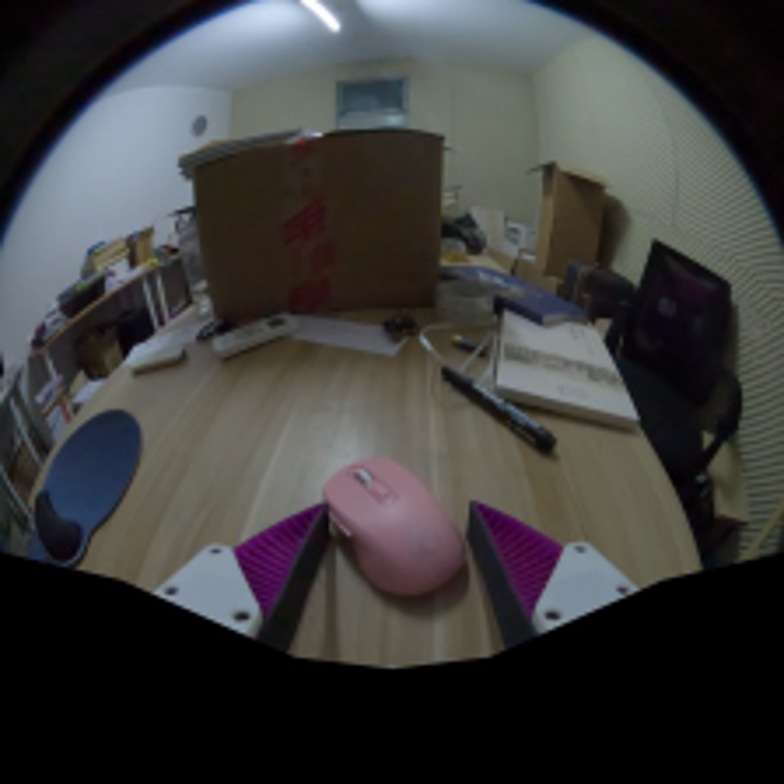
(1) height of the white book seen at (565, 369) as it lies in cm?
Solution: 1.8 cm
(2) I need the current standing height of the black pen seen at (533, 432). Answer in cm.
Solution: 1.6 cm
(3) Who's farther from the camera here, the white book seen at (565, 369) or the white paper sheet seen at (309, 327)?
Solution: the white paper sheet
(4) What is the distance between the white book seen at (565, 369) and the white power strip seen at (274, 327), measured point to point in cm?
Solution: 40.1 cm
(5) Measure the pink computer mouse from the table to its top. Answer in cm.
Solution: 3.7 cm
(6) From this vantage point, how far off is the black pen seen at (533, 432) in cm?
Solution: 25.0 cm
